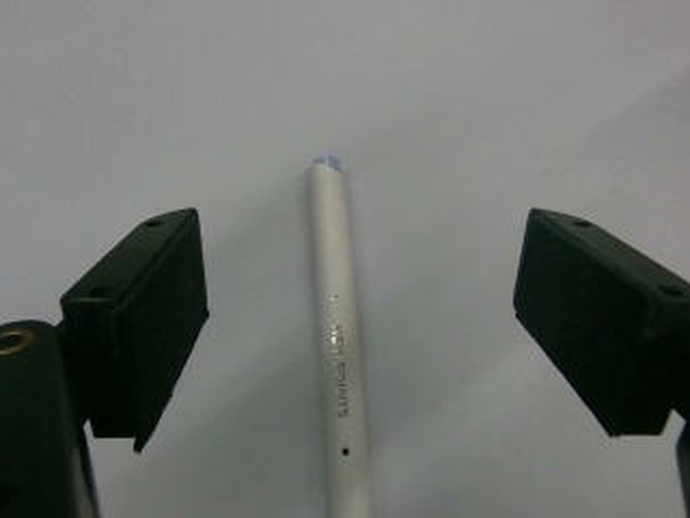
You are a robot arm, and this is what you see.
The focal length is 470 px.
### Which would the camera see as farther away: the spot at (195, 85) or the spot at (531, 283)? Use a full sentence.
Of the spot at (195, 85) and the spot at (531, 283), the one with the larger depth is the spot at (195, 85).

### From the spot at (531, 283), how far is the spot at (307, 57)? (in cm) Use a full sentence.
The real-world distance between the spot at (531, 283) and the spot at (307, 57) is approximately 14.6 cm.

### What's the range from the camera to the spot at (307, 57)? (in cm) Use a full sentence.
From where the picture was taken, the spot at (307, 57) is about 20.3 cm away.

### Give an estimate of the distance between the spot at (639, 240) and the spot at (589, 67). (in cm) Use a full sentence.
Going straight from the spot at (639, 240) to the spot at (589, 67) covers 7.5 cm.

### With the spot at (412, 344) as zero, what's the depth of the spot at (589, 67)? (in cm) Use a full sentence.
The offset in depth of the spot at (589, 67) relative to the spot at (412, 344) is 2.8 cm.

### Camera-to-spot at (639, 240) range? (in cm) Use a full sentence.
Relative to the camera, the spot at (639, 240) sits at a depth of 17.3 cm.

